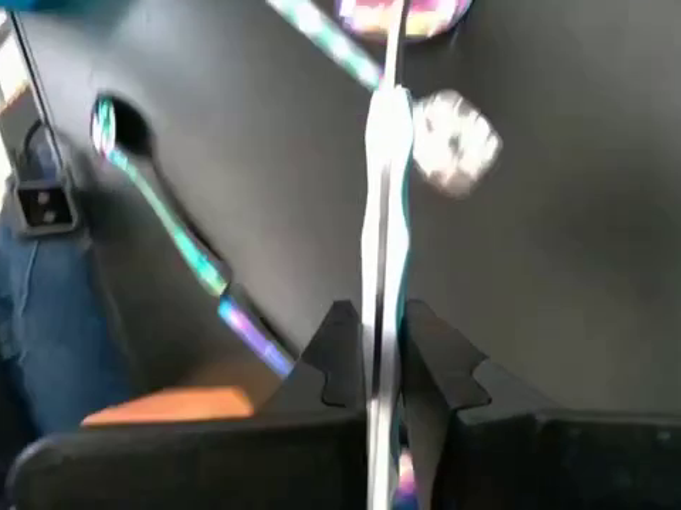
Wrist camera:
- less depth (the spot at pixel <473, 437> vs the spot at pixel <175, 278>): The spot at pixel <473, 437>
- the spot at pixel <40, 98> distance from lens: 43.4 cm
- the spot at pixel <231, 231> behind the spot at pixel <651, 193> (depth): 13.1 cm
